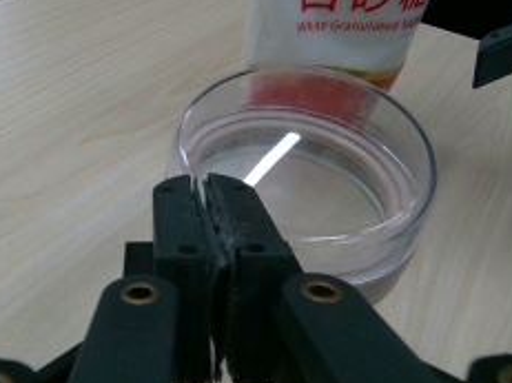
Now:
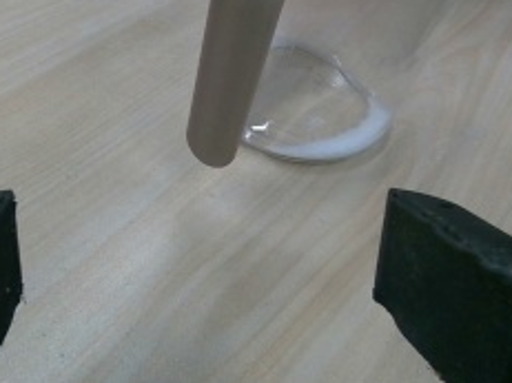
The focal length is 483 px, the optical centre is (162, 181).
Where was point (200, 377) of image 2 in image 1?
out of view
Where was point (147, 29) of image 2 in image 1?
[105, 257]
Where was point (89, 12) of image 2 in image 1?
[50, 238]
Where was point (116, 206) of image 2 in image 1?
out of view
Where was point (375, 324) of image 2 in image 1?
out of view
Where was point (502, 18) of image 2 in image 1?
[439, 216]
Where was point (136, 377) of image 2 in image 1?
out of view
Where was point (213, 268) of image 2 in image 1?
out of view
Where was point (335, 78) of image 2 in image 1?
hidden
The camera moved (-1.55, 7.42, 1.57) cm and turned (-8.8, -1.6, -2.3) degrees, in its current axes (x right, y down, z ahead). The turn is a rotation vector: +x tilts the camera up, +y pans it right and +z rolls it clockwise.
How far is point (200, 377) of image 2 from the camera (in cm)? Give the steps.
Match in image 1: out of view, so can't triangulate
Depth ≈ 13.6 cm
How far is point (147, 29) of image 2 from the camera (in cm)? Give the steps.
Match in image 1: (105, 257)
Lens distortion: small
Without the rotation = (105, 257) rotated by (8.8, 1.6, 2.3) degrees = (118, 180)
Shift in y = 180 − 29 = 151 px
Pixels from centre = 180 − 181 = -1 px
Depth = (focal length × move down − pixels from centre × move ahead) / shift = (483 × 7.42 − (-1) × 1.57) / 151 = (3583.86 − (-1.57)) / 151 = 3585.43 / 151 = 23.7 cm
